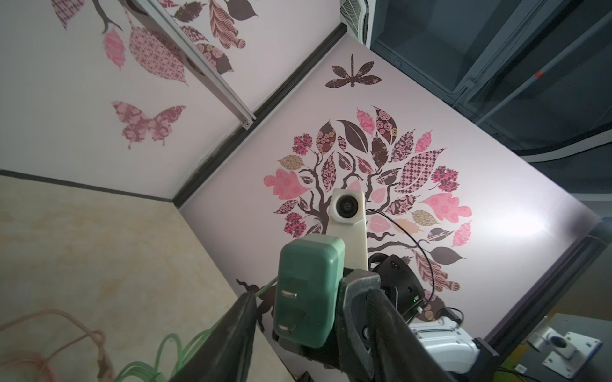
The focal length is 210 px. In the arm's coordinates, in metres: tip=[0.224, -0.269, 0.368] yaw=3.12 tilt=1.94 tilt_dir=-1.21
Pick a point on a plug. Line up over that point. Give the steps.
Plug: at (308, 290)
Going straight down, the gripper lands at: (307, 305)
Error right in the picture ≈ -0.003 m
Error up in the picture ≈ 0.001 m
Picture right, in the arm's axes = (cos(yaw), sin(yaw)) = (cos(3.12), sin(3.12)) = (-1.000, 0.022)
Picture up, in the arm's axes = (-sin(yaw), cos(yaw)) = (-0.022, -1.000)
Move = error right × picture right + error up × picture up = -0.003 × (-1.000, 0.022) + 0.001 × (-0.022, -1.000) = (0.003, -0.001) m
Target = tip + move = (0.224, -0.269) + (0.003, -0.001) = (0.227, -0.270) m
Length of the move = √(0.003² + (-0.001)²) = 0.003 m
Lined up before the move (within 0.02 m)? 0.003 < 0.02, so yes
